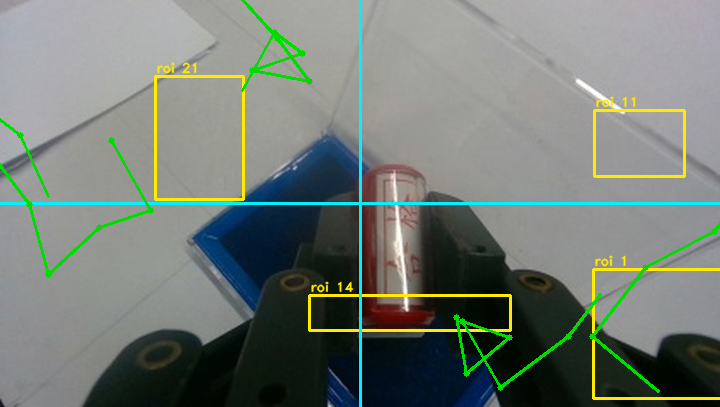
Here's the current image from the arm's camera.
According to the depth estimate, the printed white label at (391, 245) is 92 millimetres from the camera.
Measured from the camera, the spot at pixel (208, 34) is 229 millimetres away.
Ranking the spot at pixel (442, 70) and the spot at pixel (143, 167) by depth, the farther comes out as the spot at pixel (442, 70).
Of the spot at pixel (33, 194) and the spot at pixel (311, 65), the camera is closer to the spot at pixel (33, 194).
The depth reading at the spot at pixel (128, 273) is 169 millimetres.
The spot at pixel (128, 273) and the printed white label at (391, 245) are 140 millimetres apart.
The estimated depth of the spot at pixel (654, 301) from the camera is 184 millimetres.
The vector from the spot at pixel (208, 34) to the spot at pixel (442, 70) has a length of 148 millimetres.
